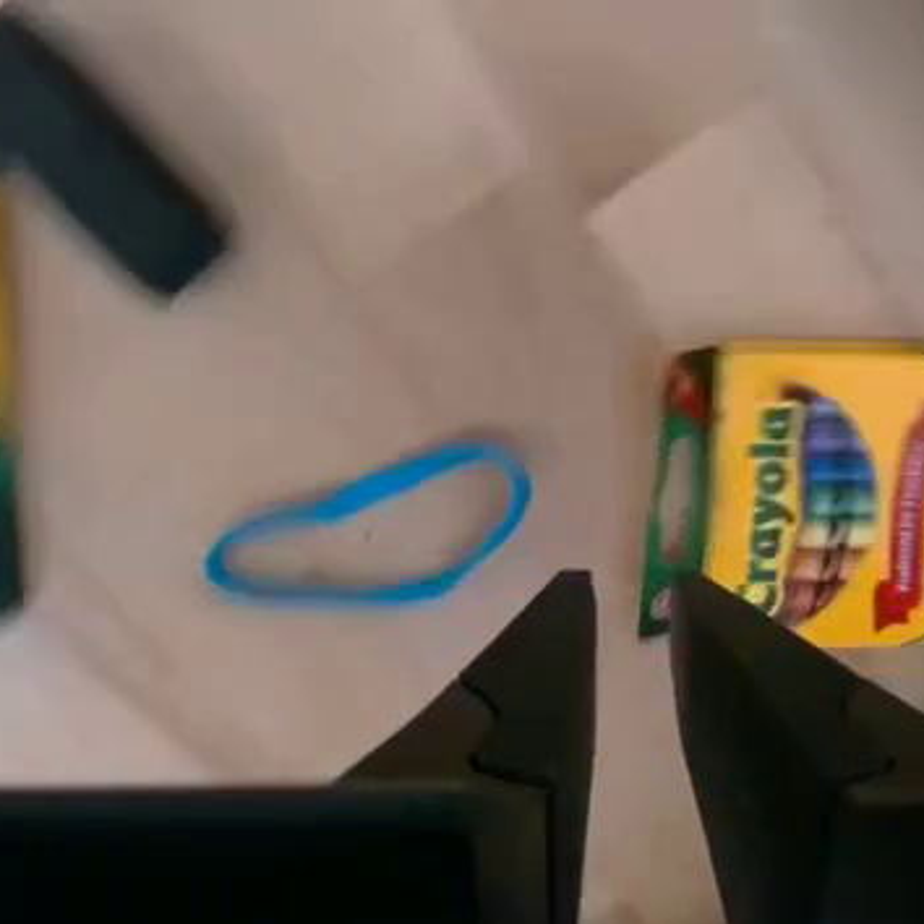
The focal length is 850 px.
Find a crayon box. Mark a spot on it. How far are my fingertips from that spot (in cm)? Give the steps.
Where the fingertips would meet: at (645, 609), depth: about 10.9 cm
Crayon box: at (893, 492), depth: about 18.9 cm
Ahead = object depth - fingertip depth = 18.9 - 10.9 = 8.0 cm
Right of the fingertips: about 6.3 cm
Down from the fingertips: about -1.2 cm
Straight-line distance = sqrt(ahead^2 + right^2 + down^2) = sqrt(8.0^2 + 6.3^2 + (-1.2)^2) = 10.3 cm
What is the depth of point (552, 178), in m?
0.175
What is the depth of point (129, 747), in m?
0.212
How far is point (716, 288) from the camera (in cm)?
18.3
